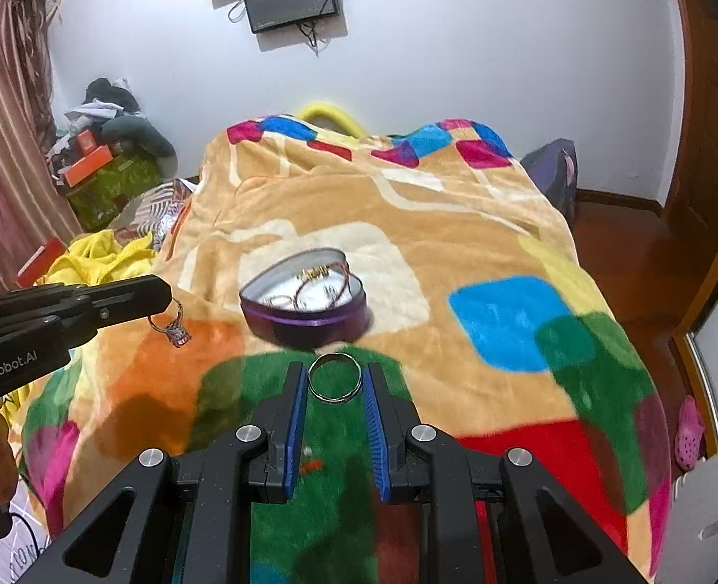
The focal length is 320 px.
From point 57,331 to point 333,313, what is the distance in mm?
168

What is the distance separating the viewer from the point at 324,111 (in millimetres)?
1292

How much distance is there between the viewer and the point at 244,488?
5.9cm

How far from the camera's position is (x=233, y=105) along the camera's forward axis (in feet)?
4.31

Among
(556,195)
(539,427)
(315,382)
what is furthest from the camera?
(556,195)

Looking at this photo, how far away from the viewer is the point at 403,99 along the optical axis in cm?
124.8

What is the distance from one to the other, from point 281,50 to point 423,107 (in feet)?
2.29

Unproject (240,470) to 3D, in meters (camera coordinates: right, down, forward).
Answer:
(-0.026, 0.041, 0.061)

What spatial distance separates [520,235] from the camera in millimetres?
317

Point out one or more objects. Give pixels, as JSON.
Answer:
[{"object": "plain silver ring", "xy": [334, 377]}]

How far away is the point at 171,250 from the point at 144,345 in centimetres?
42.5

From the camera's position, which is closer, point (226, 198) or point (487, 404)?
point (487, 404)

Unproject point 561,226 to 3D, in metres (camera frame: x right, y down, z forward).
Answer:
(0.351, -0.112, 0.459)

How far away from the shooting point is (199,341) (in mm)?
244

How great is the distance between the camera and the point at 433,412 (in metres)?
0.17

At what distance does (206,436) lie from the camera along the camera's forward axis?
0.576 ft

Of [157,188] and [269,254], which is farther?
[157,188]

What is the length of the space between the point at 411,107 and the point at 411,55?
9.98 inches
